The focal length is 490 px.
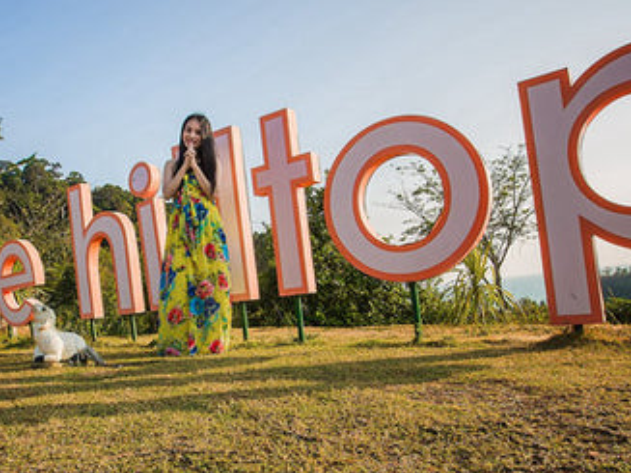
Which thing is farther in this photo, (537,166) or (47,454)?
(537,166)

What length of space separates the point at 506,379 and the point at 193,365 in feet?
9.64

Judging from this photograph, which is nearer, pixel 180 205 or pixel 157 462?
pixel 157 462

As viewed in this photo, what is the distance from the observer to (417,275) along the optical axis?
224 inches

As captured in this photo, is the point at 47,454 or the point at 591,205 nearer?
the point at 47,454

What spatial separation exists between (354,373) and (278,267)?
279 centimetres

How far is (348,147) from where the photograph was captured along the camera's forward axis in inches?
243

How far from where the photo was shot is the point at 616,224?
193 inches

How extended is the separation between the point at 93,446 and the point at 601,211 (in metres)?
4.76

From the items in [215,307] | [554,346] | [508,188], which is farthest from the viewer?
[508,188]

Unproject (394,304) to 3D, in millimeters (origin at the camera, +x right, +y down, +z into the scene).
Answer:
(1662, 1539, 11134)

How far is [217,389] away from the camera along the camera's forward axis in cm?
372

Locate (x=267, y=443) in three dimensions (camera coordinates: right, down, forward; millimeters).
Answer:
(-256, 1068, 2424)

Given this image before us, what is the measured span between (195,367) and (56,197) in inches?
823

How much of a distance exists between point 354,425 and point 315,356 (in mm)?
2555

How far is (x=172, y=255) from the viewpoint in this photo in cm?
622

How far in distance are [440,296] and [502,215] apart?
700 cm

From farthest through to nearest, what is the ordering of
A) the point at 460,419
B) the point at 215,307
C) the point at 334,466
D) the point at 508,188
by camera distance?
the point at 508,188
the point at 215,307
the point at 460,419
the point at 334,466

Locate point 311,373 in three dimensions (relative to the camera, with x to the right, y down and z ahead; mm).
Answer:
(-56, 1204, 4211)

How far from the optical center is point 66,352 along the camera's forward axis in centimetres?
534

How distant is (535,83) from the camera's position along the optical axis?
5415mm

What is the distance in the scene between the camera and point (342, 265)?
1126 cm

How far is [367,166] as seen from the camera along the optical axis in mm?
6059
